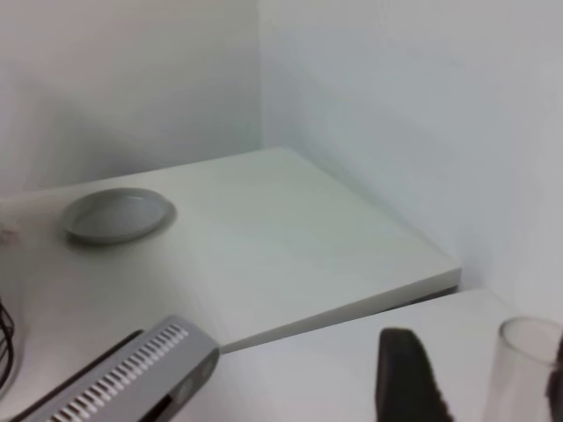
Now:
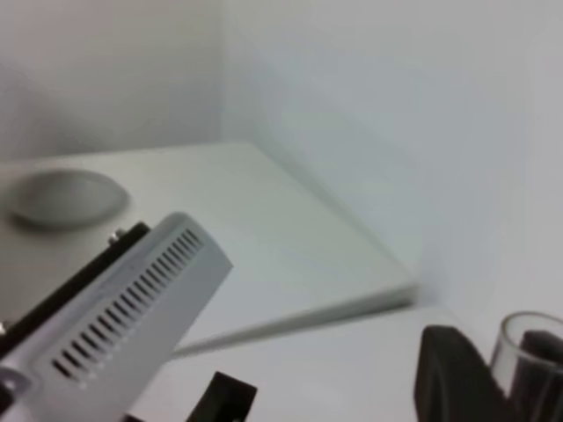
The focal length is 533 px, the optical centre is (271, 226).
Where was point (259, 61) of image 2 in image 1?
[323, 61]
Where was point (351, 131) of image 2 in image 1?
[420, 118]
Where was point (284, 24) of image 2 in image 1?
[344, 21]
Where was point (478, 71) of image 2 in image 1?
[546, 42]
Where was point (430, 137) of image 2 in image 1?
[503, 114]
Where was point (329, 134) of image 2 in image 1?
[398, 124]
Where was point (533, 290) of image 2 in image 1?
out of view
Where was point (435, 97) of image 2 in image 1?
[504, 73]
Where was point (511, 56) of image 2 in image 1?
out of view
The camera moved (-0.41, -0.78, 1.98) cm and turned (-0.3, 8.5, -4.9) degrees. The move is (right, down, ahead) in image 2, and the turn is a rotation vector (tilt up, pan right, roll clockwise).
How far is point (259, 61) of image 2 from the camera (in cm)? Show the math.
Match in image 1: (323, 61)
Lens distortion: small
Corrected for the turn = (323, 61) rotated by (0.3, -8.5, 4.9) degrees = (258, 60)
Parallax in x = 258 - 259 = -1 px, too small to triangulate
Estimated depth ≈ 89.4 cm
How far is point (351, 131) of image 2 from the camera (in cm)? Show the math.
Match in image 1: (420, 118)
Lens distortion: small
Corrected for the turn = (420, 118) rotated by (0.3, -8.5, 4.9) degrees = (346, 128)
Parallax in x = 346 - 351 = -5 px, too small to triangulate
Estimated depth ≈ 71.1 cm
